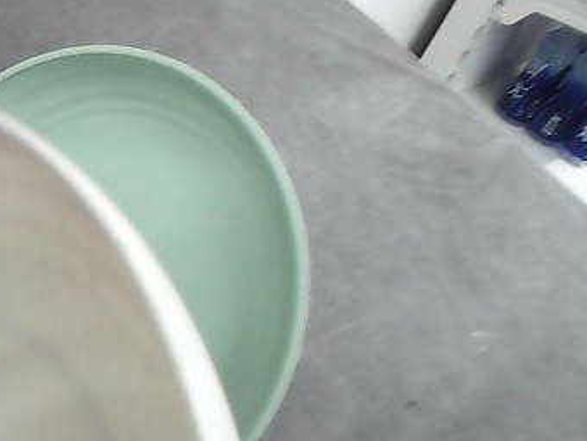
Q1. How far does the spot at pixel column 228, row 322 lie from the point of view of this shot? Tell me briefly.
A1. Maybe 32.6 centimeters.

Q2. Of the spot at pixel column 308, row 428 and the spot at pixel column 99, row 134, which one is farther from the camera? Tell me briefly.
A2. the spot at pixel column 308, row 428

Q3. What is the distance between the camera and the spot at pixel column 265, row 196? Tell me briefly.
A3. Close to 32.1 centimeters.

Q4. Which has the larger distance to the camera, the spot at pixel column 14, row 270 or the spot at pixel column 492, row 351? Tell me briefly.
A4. The spot at pixel column 492, row 351 is farther.

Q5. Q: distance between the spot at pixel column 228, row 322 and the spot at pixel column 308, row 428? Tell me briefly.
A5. 15.0 centimeters

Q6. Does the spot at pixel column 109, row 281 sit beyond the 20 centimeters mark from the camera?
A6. No

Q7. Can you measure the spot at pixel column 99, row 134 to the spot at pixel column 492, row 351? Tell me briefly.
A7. approx 34.4 centimeters

